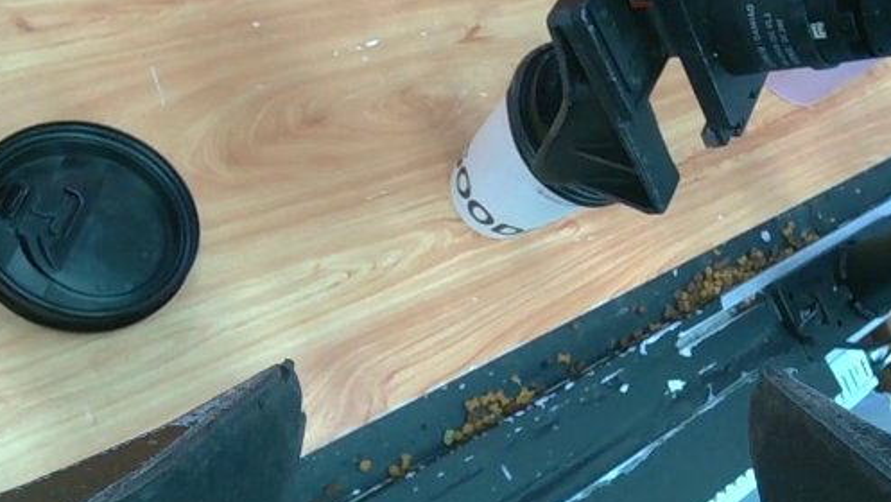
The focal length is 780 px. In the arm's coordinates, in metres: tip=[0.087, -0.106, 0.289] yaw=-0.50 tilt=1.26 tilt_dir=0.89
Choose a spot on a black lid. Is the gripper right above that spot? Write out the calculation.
Black lid: at (83, 225)
Spot straight below the gripper: (253, 480)
Gap right in the picture ≈ -0.093 m
Gap up in the picture ≈ 0.105 m
Picture right, in the arm's axes = (cos(yaw), sin(yaw)) = (cos(-0.50), sin(-0.50)) = (0.878, -0.479)
Picture up, in the arm's axes = (-sin(yaw), cos(yaw)) = (0.479, 0.878)
Move = gap right · picture right + gap up · picture up = -0.093 · (0.878, -0.479) + 0.105 · (0.479, 0.878) = (-0.031, 0.137) m
Goal = tip + move = (0.087, -0.106) + (-0.031, 0.137) = (0.056, 0.031) m
Distance to move = √((-0.031)² + 0.137²) = 0.140 m
Lined up (within 0.02 m)? 0.140 ≥ 0.02, so no
